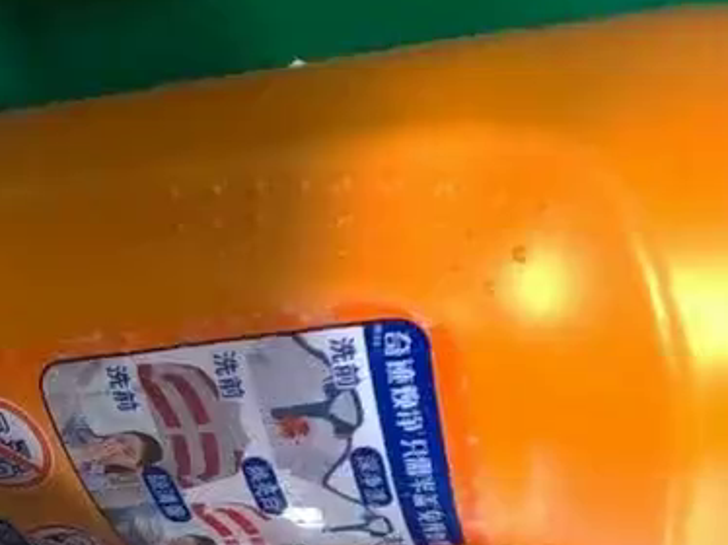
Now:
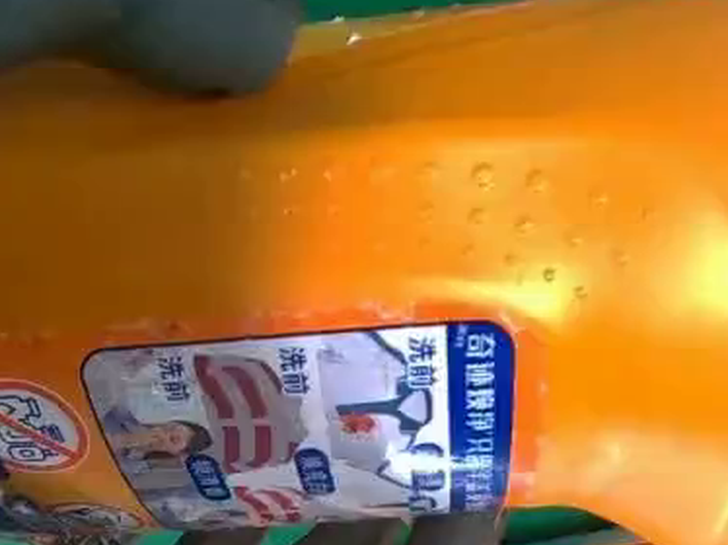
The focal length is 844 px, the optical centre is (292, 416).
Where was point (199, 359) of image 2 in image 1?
moved
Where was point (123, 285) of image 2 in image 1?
moved
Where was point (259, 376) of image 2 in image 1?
moved
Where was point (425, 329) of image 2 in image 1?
moved
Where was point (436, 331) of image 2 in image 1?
moved
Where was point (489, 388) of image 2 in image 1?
moved
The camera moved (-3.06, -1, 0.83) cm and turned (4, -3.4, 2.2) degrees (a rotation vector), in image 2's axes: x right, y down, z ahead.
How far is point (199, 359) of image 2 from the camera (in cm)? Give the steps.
Same point in image 1: it moved, so can't triangulate
Estimated depth ≈ 10.7 cm
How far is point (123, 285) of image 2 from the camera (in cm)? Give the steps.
Same point in image 1: it moved, so can't triangulate
Estimated depth ≈ 10.5 cm
